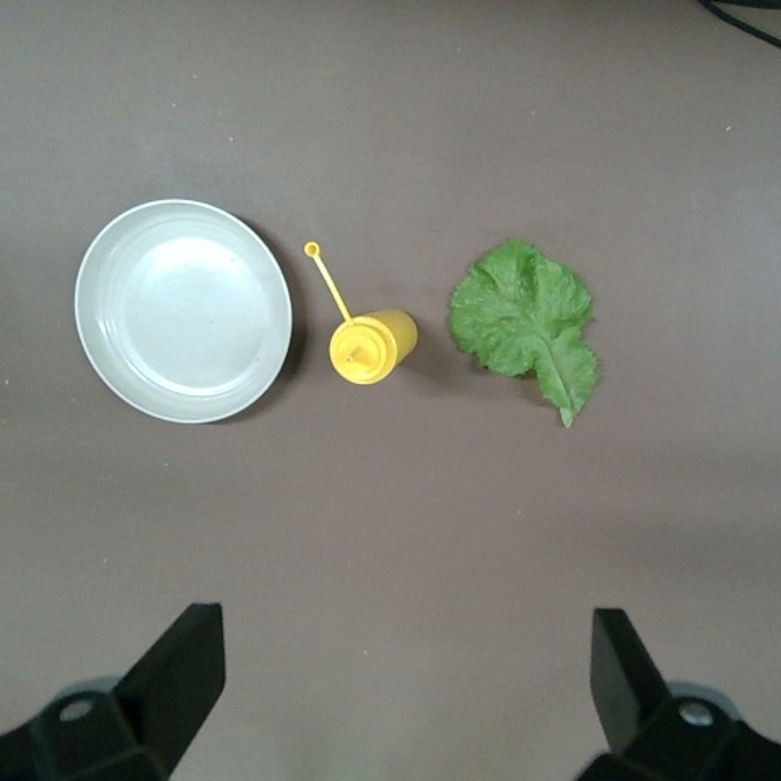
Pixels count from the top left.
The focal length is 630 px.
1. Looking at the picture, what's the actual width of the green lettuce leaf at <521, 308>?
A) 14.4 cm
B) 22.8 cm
A
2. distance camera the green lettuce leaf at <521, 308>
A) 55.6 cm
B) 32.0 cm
A
